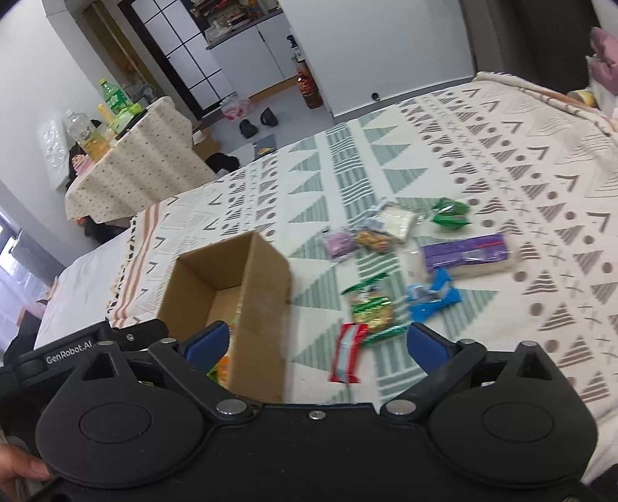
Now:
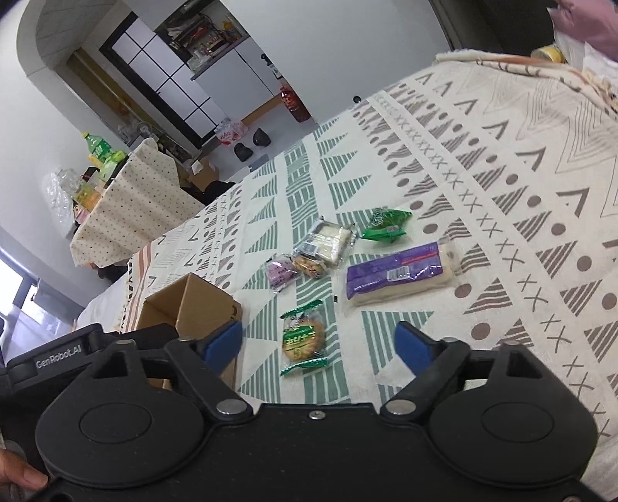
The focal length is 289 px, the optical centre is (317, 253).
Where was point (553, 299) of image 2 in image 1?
[587, 291]
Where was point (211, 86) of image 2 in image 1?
[224, 58]
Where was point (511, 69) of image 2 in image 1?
[552, 103]
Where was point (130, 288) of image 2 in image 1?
[131, 247]
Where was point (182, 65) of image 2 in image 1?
[198, 33]
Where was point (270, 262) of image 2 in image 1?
[328, 233]
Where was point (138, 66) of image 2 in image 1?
[154, 28]
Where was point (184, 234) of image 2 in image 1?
[202, 197]
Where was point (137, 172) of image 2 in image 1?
[153, 128]
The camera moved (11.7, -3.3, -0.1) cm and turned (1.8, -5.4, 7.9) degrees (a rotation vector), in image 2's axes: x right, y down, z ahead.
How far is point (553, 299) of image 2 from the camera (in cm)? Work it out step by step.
Same point in image 1: (587, 291)
Lens distortion: too large to triangulate
Estimated depth: about 17.8 cm
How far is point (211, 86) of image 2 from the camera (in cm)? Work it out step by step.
Same point in image 1: (224, 58)
Lens distortion: too large to triangulate
Estimated depth: about 218.6 cm
